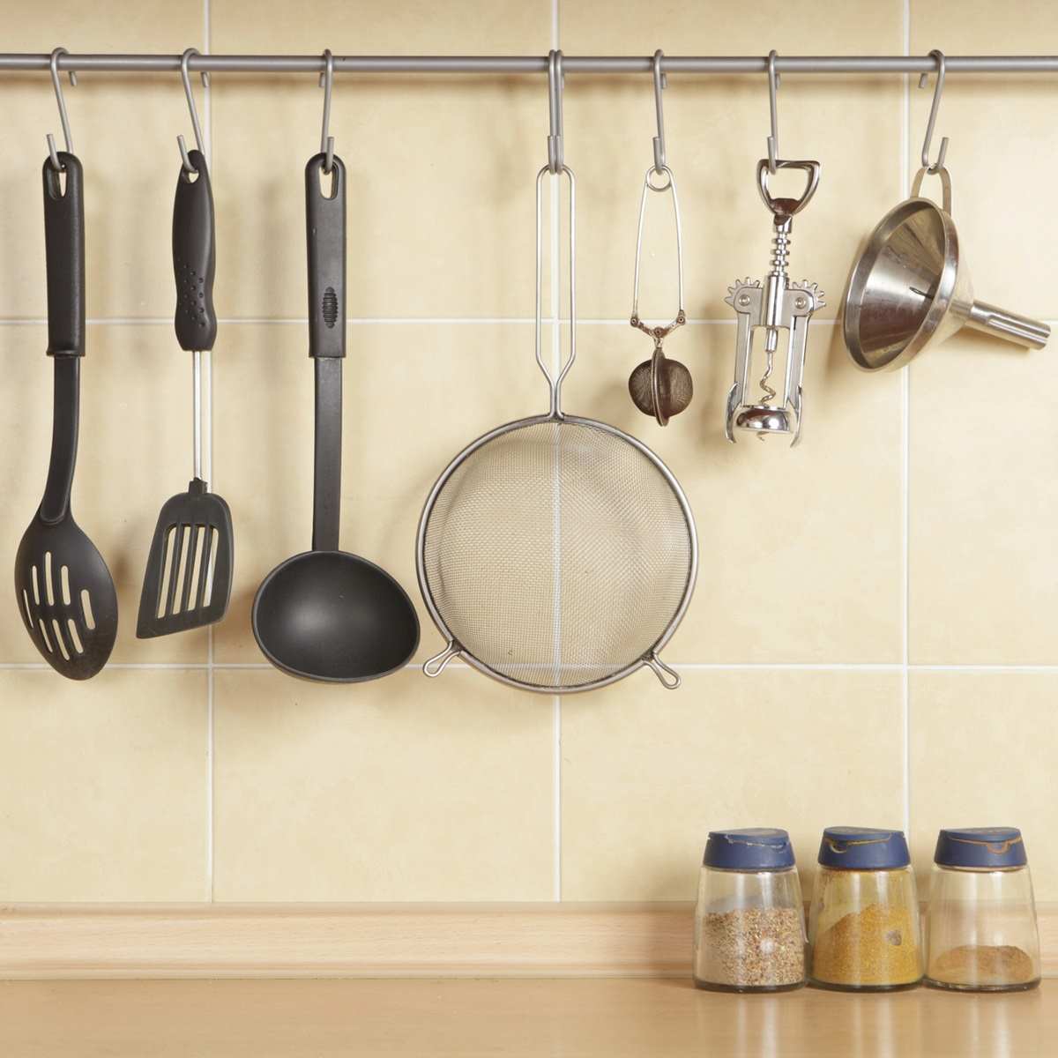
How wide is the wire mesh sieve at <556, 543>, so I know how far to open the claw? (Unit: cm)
16.3 centimetres
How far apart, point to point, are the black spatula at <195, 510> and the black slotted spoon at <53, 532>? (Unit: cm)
8.2 centimetres
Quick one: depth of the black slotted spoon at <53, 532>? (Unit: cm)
108.7 centimetres
